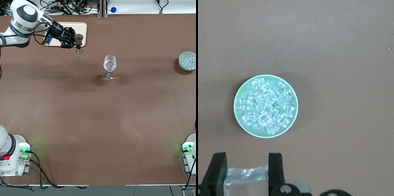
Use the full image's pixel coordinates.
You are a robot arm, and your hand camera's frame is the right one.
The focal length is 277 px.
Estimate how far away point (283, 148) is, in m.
0.631
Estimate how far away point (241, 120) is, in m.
0.577
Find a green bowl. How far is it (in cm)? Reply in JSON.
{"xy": [265, 106], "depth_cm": 58.3}
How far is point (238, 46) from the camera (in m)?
0.612
